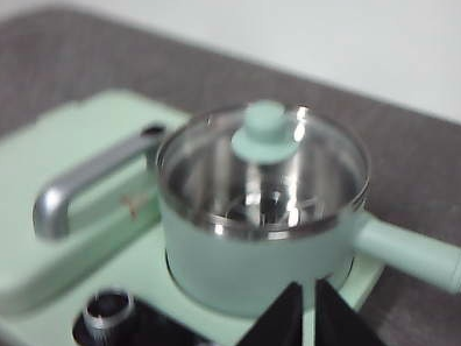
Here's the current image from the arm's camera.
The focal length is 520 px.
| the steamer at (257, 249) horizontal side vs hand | Left. |
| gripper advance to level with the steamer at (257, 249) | 19.2 cm. |
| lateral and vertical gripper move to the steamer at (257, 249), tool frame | Left 3.2 cm, down 9.6 cm. |
